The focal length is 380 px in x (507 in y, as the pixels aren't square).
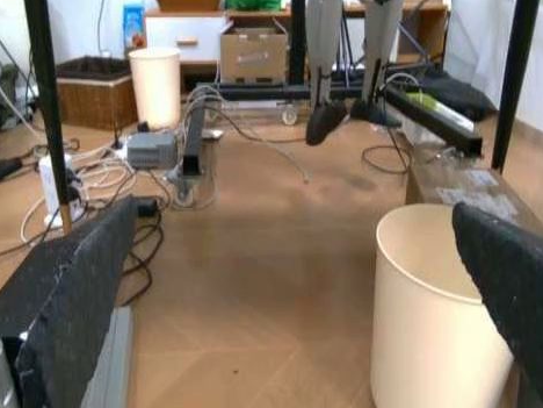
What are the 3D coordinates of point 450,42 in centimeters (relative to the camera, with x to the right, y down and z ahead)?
(106.9, -72.2, 227.6)

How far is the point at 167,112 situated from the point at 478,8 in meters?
1.683

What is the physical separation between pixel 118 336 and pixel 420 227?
22.92 inches

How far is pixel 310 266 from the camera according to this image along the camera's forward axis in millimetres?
992

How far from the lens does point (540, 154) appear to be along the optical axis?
163.1cm

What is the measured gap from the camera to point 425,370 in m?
0.536

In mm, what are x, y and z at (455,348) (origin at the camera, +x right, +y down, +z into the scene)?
(243, 142, 504)

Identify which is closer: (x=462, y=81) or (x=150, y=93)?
(x=150, y=93)

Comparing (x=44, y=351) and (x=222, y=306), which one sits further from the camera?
(x=222, y=306)

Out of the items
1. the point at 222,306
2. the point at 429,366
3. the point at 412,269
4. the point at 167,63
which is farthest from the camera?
the point at 167,63

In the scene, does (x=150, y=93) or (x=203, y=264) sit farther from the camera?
(x=150, y=93)

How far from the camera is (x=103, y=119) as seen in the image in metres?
1.785

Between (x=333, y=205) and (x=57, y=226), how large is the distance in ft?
2.823

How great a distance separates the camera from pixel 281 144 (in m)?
1.674

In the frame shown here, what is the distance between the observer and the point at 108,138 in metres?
1.725

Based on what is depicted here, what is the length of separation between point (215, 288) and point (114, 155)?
84.5cm

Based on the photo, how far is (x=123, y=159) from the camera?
58.32 inches

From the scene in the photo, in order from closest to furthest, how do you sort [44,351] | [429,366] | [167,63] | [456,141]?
[44,351] → [429,366] → [456,141] → [167,63]

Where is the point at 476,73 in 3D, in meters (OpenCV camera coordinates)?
(1.129, -0.538, 2.109)

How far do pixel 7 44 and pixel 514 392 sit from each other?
93.01 inches

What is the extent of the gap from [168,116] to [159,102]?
0.068m

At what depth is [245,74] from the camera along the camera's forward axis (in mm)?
2039

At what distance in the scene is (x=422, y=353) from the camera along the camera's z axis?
52.8 centimetres
